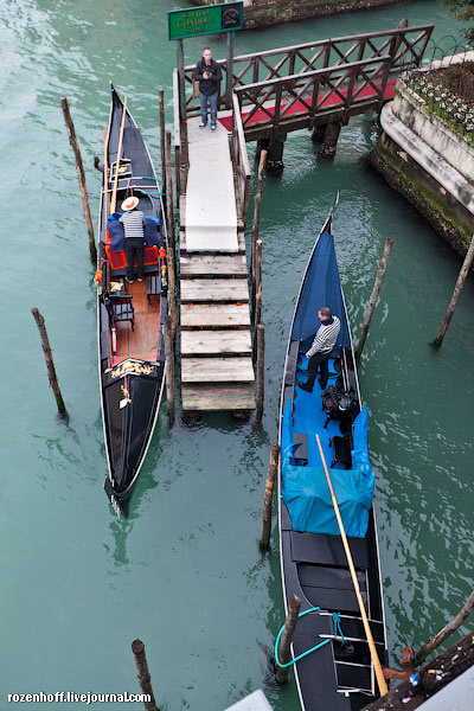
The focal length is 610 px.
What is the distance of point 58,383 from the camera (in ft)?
27.0

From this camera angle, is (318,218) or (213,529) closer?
(213,529)

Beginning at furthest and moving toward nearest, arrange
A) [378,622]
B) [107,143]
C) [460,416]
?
1. [107,143]
2. [460,416]
3. [378,622]

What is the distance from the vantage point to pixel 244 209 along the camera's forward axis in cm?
906

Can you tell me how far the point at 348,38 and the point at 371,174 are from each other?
100 inches

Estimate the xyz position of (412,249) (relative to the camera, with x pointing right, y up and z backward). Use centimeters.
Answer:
(307, 185, -1070)

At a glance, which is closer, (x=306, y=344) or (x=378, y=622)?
(x=378, y=622)

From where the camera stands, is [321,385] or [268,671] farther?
[321,385]

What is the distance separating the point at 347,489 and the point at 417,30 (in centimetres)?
957

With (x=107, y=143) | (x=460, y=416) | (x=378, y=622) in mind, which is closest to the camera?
(x=378, y=622)

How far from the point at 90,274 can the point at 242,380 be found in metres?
3.65

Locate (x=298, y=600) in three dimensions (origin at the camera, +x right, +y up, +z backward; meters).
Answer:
(0.46, -1.86, -4.65)

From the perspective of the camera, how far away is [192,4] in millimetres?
17797

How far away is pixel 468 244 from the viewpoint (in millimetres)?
10109

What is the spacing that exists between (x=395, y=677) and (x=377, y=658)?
85 cm

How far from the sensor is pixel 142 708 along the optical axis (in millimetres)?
5711

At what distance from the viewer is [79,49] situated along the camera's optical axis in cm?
1562

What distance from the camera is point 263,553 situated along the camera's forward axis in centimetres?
668

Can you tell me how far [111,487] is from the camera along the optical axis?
657 centimetres

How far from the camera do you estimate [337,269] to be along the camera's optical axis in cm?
884

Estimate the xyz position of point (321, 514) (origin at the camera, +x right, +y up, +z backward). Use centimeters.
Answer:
(84, -158, -608)

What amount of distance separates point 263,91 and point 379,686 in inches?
484

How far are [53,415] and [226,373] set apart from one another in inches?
91.4
